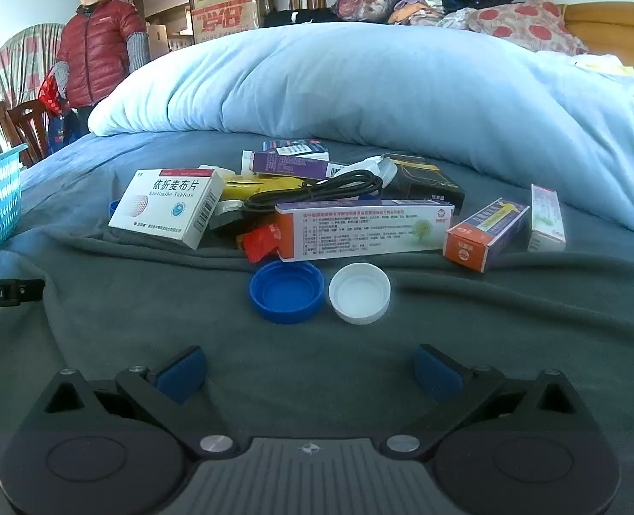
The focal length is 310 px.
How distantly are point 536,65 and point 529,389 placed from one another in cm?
47.0

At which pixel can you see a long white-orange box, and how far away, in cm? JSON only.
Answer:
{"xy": [364, 229], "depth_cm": 17.5}

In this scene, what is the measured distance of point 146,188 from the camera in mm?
237

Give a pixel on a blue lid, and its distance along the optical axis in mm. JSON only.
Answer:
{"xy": [287, 291], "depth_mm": 167}

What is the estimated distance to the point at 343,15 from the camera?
1220 mm

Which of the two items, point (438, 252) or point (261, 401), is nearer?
point (261, 401)

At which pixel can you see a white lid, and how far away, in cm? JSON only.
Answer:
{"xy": [359, 292], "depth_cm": 15.0}

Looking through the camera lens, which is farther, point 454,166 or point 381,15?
point 381,15

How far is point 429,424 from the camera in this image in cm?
6.0

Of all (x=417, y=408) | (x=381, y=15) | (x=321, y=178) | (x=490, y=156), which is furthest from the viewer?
(x=381, y=15)

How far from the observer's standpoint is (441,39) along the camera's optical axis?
1.120ft

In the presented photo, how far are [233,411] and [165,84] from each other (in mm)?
684

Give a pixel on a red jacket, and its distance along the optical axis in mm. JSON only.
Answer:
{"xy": [95, 50], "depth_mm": 1181}

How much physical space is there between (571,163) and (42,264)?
54.7 centimetres

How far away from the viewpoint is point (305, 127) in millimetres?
458

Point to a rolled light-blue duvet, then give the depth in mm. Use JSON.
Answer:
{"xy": [394, 84], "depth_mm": 360}

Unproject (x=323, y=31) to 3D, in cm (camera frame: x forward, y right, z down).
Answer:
(44.6, 1.3, -38.9)

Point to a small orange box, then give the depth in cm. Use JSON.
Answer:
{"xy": [485, 233], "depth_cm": 18.0}

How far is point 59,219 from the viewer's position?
11.77 inches

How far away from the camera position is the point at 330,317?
0.516 ft

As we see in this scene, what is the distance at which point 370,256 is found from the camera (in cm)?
18.4

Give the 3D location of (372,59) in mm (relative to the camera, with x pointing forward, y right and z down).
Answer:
(371, 77, -273)
